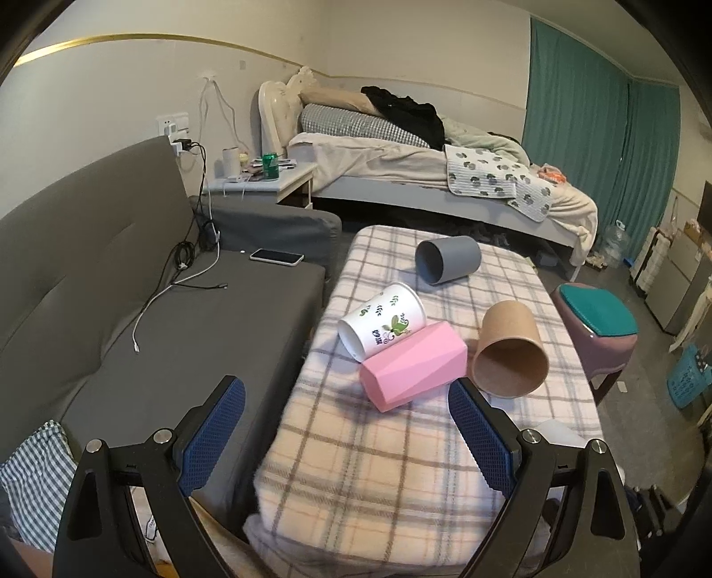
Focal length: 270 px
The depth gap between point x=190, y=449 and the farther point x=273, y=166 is 35.0 inches.
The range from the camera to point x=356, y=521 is 6.7 inches.
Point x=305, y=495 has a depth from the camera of 7.3 inches.
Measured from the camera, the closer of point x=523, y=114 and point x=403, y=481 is point x=403, y=481.
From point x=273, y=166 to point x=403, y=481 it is 42.5 inches.
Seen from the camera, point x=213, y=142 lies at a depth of 37.9 inches.
